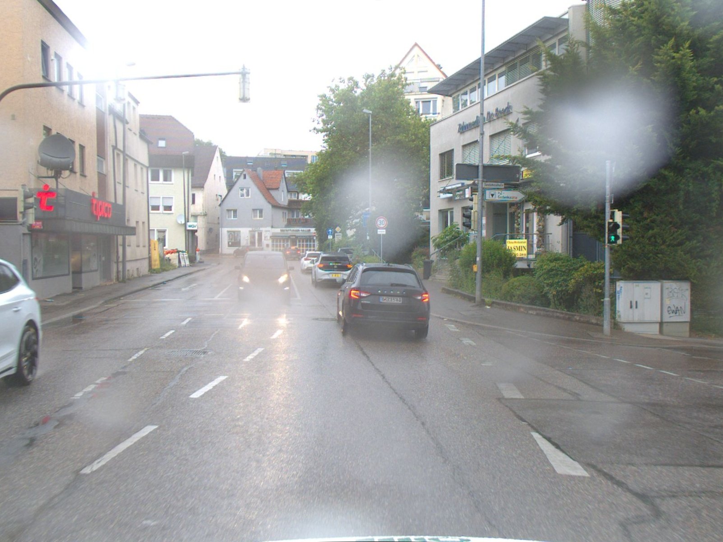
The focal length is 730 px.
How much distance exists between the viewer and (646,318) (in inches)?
778

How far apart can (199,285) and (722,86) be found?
2260cm

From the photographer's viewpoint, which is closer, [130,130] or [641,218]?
[641,218]

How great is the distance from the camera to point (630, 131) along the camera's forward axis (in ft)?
62.6

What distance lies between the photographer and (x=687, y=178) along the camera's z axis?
771 inches

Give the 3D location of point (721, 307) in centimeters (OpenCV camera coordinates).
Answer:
(1077, 105, 2165)

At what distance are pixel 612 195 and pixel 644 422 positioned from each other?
1360 centimetres

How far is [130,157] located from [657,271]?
91.2 feet

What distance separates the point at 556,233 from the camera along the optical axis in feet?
96.6

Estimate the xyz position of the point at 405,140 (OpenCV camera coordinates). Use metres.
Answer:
(2.91, -8.35, 48.71)

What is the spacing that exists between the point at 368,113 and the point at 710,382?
135 ft

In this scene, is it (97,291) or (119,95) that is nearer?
(119,95)

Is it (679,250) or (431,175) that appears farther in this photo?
(431,175)

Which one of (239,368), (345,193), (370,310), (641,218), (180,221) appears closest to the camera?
(239,368)

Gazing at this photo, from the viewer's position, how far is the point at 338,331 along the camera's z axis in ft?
50.8

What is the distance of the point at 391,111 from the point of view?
166 ft

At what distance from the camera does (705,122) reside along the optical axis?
1867 cm

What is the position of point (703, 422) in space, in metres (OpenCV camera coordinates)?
(3.72, 1.58, 7.87)

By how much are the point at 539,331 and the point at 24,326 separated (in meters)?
12.7

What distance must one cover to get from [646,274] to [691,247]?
1.41m

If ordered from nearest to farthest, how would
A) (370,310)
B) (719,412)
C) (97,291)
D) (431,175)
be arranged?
(719,412), (370,310), (97,291), (431,175)

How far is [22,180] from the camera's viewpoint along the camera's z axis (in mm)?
22756

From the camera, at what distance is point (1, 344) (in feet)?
26.9
